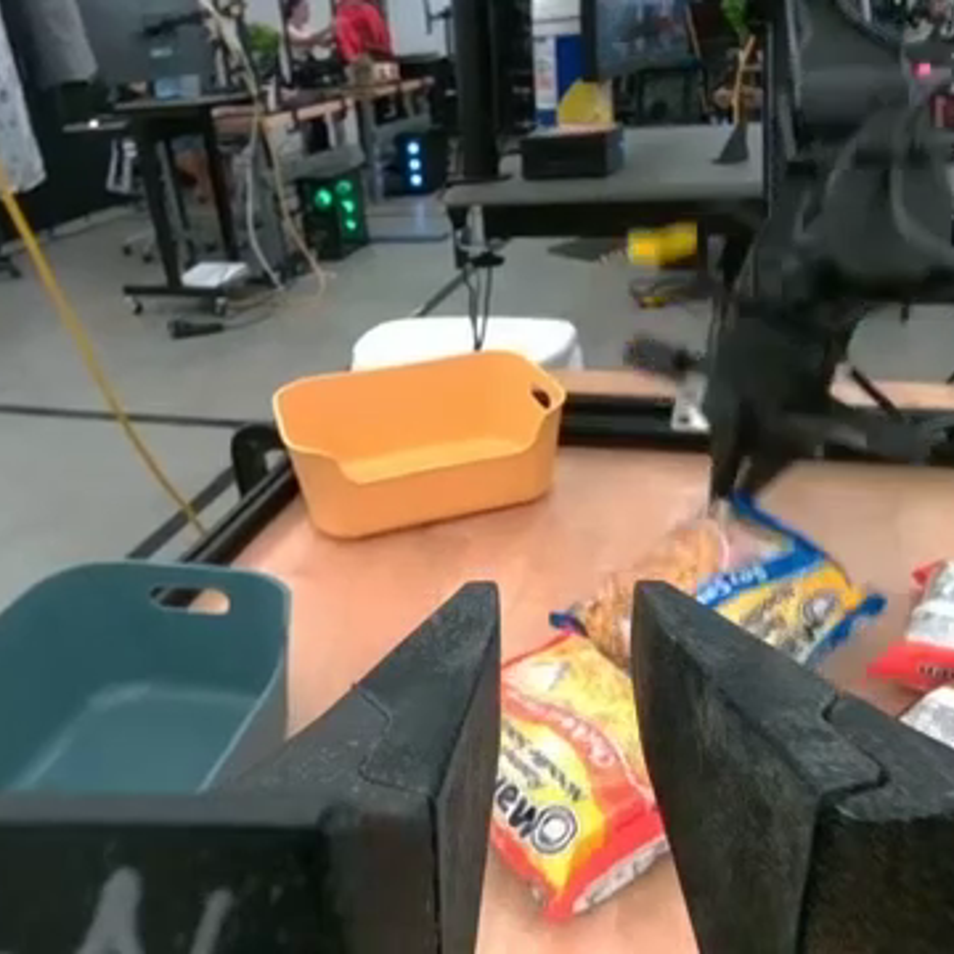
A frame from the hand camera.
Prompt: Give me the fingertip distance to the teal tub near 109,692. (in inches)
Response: 16.5

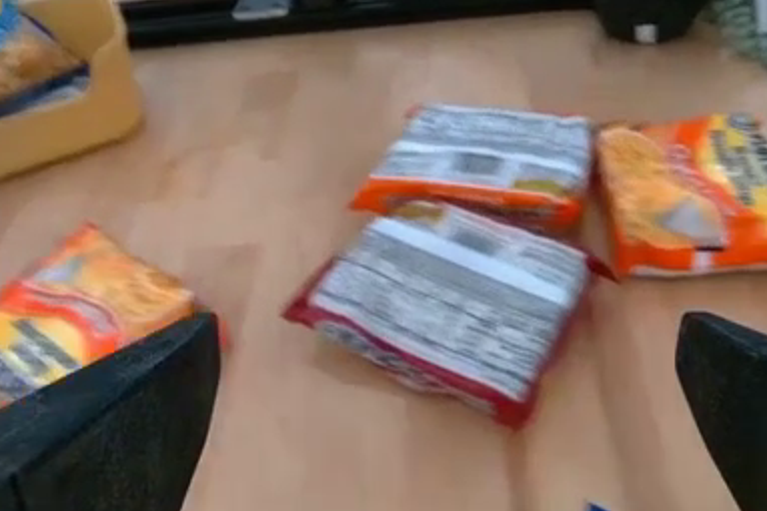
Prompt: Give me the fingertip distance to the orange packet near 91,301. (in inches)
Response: 11.6

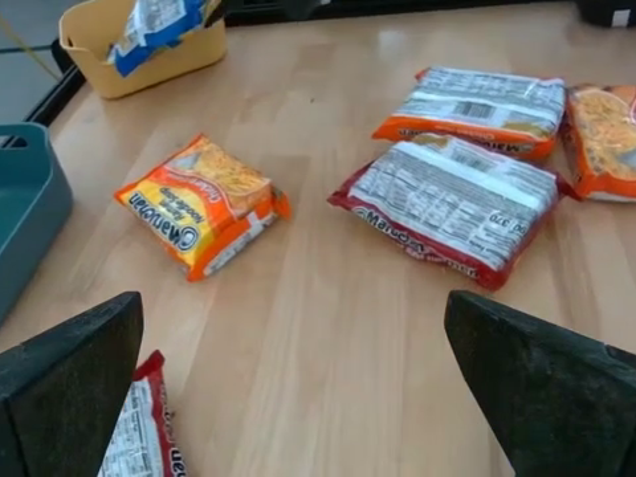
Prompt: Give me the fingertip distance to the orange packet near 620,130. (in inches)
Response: 13.4

